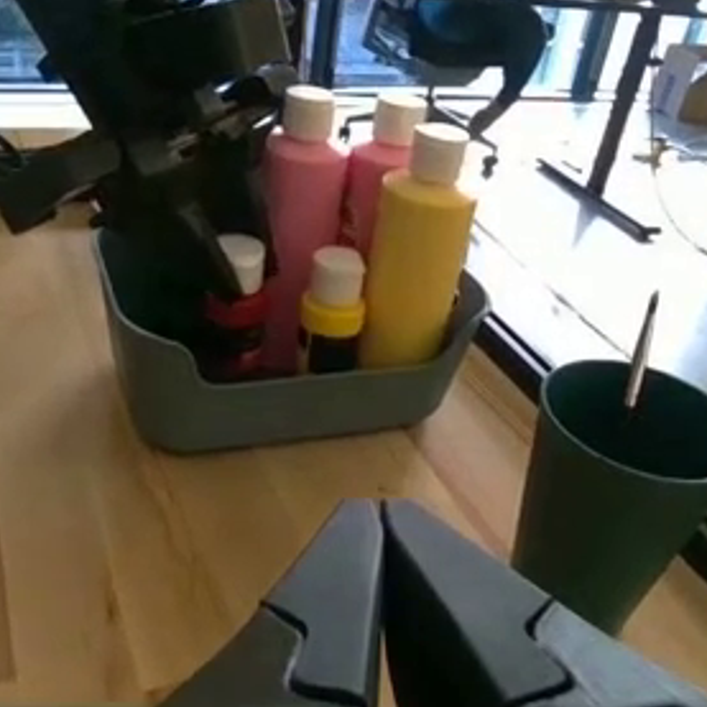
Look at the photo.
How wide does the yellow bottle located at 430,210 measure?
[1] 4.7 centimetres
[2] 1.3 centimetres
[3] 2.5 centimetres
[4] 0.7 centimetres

[1] 4.7 centimetres

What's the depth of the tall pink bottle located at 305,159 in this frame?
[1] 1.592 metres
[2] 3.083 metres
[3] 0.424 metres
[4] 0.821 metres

[3] 0.424 metres

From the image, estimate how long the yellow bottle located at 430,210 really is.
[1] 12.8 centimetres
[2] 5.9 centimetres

[1] 12.8 centimetres

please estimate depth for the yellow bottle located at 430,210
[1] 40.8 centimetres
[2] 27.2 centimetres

[1] 40.8 centimetres

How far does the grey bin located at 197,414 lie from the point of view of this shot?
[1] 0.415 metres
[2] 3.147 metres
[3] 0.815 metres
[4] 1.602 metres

[1] 0.415 metres

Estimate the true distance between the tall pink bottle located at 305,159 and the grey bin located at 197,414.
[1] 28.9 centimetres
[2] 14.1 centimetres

[2] 14.1 centimetres

